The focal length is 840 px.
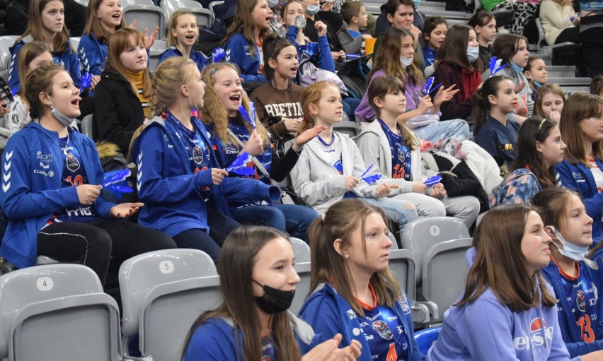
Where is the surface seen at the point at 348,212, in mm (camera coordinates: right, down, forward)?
(165, 112, 2943)

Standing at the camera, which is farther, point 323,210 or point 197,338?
point 323,210

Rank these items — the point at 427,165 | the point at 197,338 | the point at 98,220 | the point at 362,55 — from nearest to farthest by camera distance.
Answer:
the point at 197,338 < the point at 98,220 < the point at 427,165 < the point at 362,55

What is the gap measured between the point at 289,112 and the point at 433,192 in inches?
42.4

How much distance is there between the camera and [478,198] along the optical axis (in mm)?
5379

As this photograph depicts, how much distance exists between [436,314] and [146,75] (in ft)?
7.80

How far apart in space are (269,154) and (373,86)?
1.03m

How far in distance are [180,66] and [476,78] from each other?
3.21 metres

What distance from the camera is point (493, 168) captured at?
5598 mm

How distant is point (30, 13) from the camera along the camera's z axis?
5449 mm

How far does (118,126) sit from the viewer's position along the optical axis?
4.84 metres

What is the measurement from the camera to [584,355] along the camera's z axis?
308 centimetres

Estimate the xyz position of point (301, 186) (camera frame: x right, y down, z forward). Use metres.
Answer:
(0.00, 0.03, 4.82)

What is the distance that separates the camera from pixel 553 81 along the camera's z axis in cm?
837

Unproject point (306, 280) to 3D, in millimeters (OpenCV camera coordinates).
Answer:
(21, 451, 3771)

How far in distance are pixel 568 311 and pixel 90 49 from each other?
11.9ft

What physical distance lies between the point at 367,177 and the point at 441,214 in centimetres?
57

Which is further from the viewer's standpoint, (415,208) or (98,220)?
(415,208)

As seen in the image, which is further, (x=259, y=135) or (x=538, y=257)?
(x=259, y=135)

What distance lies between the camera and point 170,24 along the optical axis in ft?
19.4

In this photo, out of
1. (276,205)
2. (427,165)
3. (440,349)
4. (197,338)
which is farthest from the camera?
(427,165)

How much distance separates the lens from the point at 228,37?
6.26 meters

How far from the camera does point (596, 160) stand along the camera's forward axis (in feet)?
17.4
